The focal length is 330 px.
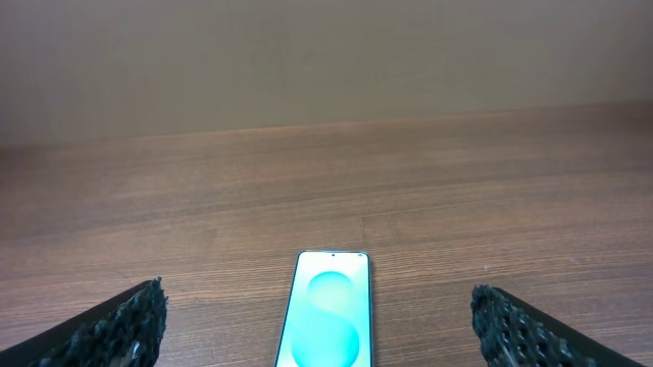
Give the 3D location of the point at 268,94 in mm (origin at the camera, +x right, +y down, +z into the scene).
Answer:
(-100, -155, 570)

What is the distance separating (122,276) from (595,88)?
0.829 m

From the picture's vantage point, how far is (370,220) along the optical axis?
1.222 feet

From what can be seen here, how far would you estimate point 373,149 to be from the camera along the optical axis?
0.515 meters

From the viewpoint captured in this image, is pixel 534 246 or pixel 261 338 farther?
pixel 534 246

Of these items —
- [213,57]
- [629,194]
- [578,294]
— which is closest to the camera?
[578,294]

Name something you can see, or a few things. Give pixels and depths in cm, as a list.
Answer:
- phone (329, 310): 27.3 cm

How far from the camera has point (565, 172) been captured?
442 millimetres

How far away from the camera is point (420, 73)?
580mm

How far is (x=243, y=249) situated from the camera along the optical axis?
341 mm

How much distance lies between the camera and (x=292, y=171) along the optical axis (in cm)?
46.6

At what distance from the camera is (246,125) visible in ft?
1.955

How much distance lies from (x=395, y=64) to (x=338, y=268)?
39.9cm

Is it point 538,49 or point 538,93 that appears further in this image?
point 538,93

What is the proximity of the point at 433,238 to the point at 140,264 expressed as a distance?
0.976ft

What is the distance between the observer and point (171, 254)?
33.6cm

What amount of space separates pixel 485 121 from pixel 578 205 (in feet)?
0.820

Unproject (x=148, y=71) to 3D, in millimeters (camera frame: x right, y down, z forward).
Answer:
(-287, -181, 528)
